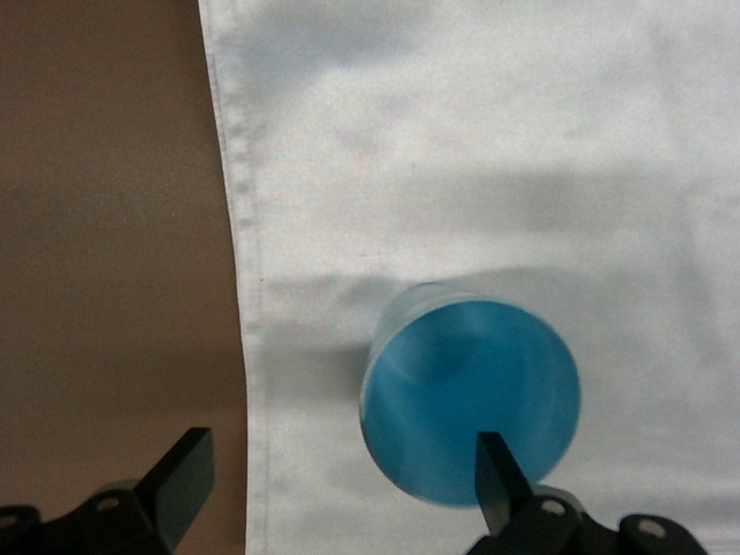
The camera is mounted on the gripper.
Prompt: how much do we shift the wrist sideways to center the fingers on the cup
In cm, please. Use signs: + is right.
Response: +6

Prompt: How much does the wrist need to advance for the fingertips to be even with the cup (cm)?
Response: 7

